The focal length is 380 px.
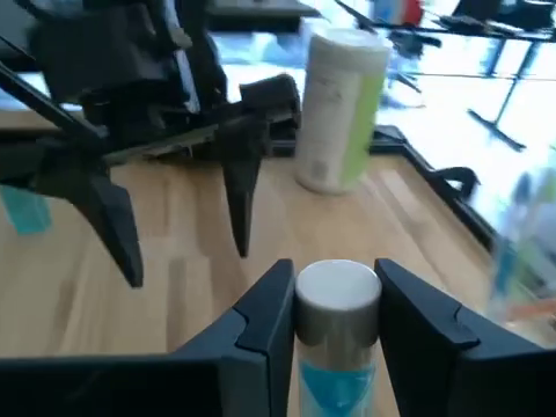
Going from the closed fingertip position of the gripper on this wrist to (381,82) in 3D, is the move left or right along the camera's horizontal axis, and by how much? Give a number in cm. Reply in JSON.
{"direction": "right", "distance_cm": 11.6}

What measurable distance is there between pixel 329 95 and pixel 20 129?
0.472 metres

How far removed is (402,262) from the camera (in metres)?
0.453

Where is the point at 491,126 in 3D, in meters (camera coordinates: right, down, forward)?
(1.780, -0.680, 2.981)

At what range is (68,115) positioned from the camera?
53.9 centimetres

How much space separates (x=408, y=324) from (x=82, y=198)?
0.206 m

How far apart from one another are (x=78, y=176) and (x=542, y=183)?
0.342 meters

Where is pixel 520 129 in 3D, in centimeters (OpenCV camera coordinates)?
(203.4, -66.6, 297.9)

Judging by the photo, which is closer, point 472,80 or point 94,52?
point 94,52

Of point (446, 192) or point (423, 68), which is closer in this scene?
point (446, 192)

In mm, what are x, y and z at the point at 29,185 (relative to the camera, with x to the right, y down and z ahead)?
(-141, -13, 221)

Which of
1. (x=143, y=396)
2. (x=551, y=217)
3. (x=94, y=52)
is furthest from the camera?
(x=551, y=217)

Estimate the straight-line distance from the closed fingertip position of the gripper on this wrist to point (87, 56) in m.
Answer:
0.147

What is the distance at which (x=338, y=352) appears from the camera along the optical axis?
9.1cm

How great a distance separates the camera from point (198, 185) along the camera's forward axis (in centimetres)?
54.8

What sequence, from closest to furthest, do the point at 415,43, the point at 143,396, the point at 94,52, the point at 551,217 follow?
the point at 143,396
the point at 94,52
the point at 551,217
the point at 415,43

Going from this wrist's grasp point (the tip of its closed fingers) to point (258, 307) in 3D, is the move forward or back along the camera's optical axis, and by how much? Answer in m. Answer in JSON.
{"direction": "back", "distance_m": 0.035}

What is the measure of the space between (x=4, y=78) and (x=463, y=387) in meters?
0.600

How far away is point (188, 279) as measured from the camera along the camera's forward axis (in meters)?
0.408

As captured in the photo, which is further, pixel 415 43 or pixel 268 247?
pixel 415 43

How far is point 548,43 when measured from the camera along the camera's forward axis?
235.0 centimetres

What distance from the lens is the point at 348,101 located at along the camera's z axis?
18.44 inches

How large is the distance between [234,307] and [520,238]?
333mm

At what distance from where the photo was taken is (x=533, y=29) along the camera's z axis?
7.786 ft

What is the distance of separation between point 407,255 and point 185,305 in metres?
0.272

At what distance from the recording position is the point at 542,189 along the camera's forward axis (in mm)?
296

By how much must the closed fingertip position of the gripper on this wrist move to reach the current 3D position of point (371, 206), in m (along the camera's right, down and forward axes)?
(0.120, -0.021, 0.433)
